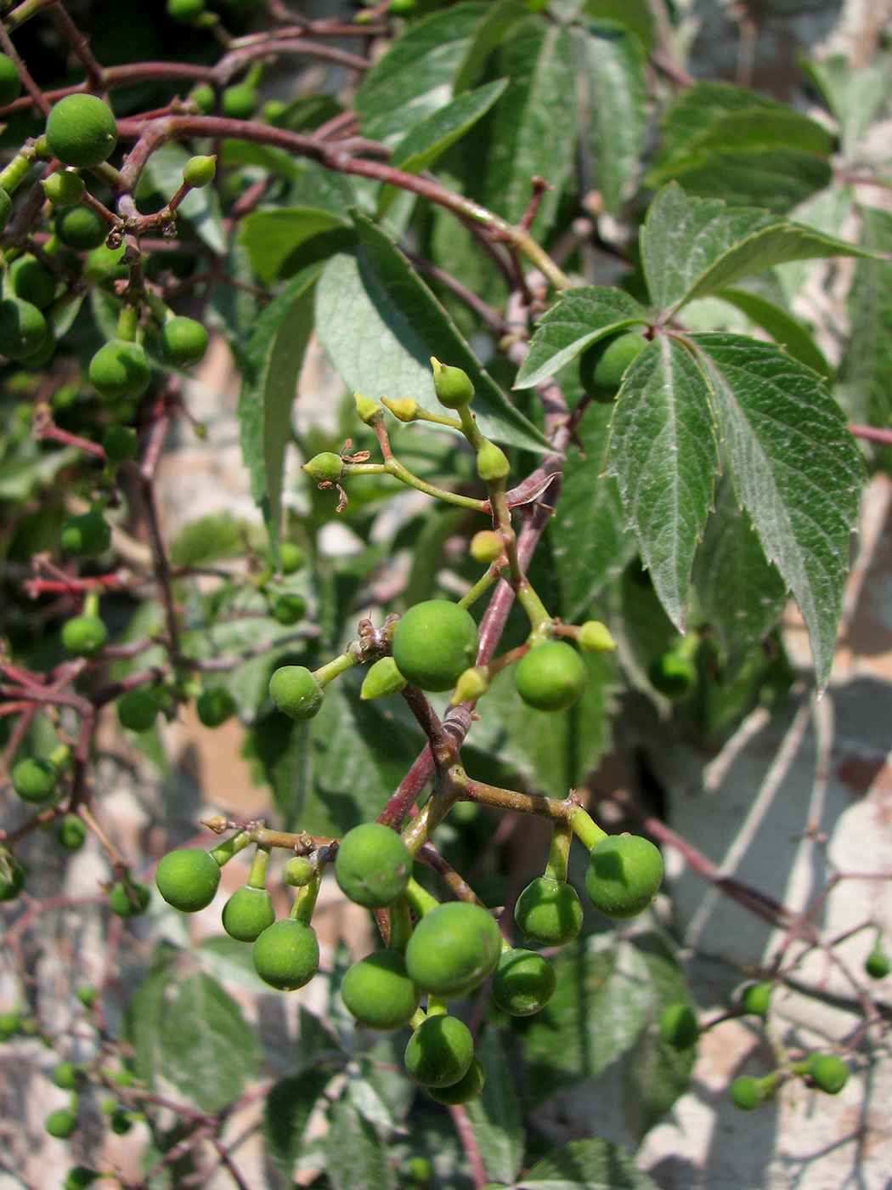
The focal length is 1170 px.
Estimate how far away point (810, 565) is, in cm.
11.9
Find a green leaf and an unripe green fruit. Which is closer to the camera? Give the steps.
Green leaf: pixel (788, 473), depth ≈ 12.1 cm
Unripe green fruit: pixel (454, 949), depth ≈ 8.8 cm
Comparison: 8.8 < 12.1
Closer to the camera: unripe green fruit
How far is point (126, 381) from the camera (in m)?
0.120
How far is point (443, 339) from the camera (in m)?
0.127
